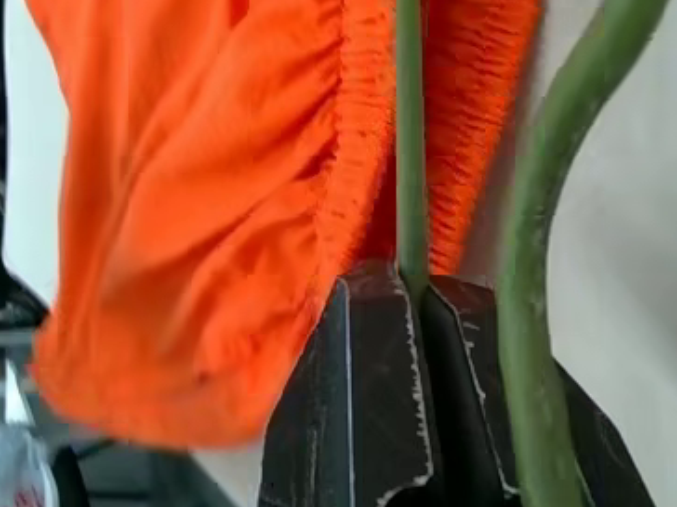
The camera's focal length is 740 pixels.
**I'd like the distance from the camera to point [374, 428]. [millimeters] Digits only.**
60

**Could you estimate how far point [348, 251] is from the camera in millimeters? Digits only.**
155

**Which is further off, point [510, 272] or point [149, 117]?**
point [149, 117]

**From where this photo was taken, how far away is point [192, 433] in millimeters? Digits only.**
262

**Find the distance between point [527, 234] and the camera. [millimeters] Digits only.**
61

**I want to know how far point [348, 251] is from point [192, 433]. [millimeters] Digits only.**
135

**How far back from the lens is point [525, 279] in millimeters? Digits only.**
62

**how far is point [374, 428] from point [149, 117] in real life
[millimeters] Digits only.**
246

